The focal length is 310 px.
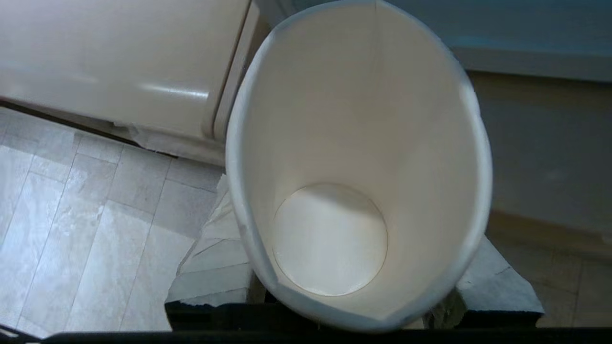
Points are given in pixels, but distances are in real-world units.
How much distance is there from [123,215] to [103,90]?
1.227 meters

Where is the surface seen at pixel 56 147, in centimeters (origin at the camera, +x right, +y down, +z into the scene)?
(-136.3, -14.1, 165.8)

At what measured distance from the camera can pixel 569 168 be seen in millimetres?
252

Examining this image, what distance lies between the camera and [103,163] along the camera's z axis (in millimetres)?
1537

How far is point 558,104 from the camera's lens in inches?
10.24

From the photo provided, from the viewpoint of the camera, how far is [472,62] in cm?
26.3

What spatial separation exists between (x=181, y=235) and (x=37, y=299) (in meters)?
0.983

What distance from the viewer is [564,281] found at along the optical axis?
0.934 metres

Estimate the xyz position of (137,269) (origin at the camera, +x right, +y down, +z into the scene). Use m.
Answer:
(-0.771, 0.435, 1.391)

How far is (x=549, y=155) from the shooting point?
25.7cm

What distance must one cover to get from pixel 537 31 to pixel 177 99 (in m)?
0.374

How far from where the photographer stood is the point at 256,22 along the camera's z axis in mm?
341

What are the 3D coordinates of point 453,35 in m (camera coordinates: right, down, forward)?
(0.118, -0.111, 0.248)

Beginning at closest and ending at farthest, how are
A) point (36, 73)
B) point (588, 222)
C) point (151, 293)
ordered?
1. point (588, 222)
2. point (36, 73)
3. point (151, 293)

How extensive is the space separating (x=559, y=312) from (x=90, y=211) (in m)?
1.964

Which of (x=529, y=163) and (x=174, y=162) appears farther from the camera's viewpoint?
(x=174, y=162)

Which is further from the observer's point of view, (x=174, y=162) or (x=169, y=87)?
(x=174, y=162)

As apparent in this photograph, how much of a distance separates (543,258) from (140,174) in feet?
5.353

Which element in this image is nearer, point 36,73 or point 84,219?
point 36,73

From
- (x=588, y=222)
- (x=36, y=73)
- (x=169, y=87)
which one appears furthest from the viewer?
(x=36, y=73)

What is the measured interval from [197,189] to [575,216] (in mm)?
1308

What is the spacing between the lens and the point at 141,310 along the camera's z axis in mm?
1368

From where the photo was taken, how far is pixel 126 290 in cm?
140.3
